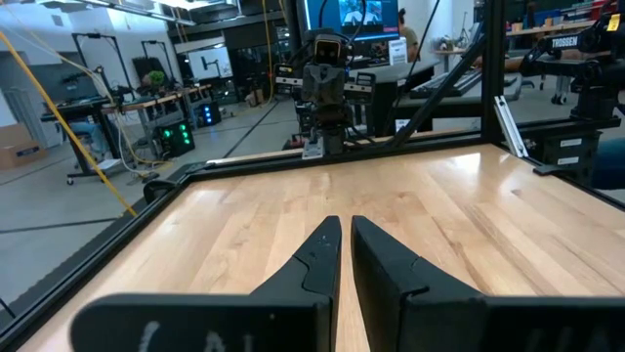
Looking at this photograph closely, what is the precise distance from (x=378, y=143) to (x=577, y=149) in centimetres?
44.9

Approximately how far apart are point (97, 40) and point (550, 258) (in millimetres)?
5931

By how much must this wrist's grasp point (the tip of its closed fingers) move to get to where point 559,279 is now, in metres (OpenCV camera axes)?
(0.235, 0.081, 0.204)

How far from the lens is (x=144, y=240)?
530 millimetres

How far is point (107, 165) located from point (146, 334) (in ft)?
16.262

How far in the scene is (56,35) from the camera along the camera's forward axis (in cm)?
444.9

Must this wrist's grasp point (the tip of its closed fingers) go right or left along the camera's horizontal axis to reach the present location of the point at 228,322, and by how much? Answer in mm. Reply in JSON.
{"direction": "left", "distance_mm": 20}

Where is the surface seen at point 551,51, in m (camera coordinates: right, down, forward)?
(0.603, -0.326, 0.799)

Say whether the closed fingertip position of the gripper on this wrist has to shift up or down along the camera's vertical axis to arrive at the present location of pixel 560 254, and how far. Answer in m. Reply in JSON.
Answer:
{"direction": "down", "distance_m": 0.064}

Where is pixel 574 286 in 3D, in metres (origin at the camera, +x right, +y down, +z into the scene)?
(0.251, 0.103, 0.303)

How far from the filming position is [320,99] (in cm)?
55.7

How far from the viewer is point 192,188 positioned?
74.2 centimetres

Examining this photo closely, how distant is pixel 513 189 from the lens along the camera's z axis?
506 mm

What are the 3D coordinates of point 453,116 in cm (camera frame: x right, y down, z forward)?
(41.6, -18.7, 94.5)

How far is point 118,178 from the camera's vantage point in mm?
4009

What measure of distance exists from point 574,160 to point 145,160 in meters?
4.702

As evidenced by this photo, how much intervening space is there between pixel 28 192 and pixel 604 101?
17.829ft

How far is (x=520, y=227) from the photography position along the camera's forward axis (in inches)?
15.96

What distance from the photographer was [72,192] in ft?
12.316

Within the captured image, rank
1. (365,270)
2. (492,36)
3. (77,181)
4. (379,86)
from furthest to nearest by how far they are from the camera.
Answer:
(77,181)
(379,86)
(492,36)
(365,270)

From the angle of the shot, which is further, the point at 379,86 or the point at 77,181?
the point at 77,181

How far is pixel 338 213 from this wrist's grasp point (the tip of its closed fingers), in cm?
40.9

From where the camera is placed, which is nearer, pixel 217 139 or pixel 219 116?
pixel 217 139

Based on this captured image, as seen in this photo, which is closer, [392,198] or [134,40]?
[392,198]

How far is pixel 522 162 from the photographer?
598 mm

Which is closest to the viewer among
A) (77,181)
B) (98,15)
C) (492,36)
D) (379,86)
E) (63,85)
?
(492,36)

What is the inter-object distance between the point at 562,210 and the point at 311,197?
385 millimetres
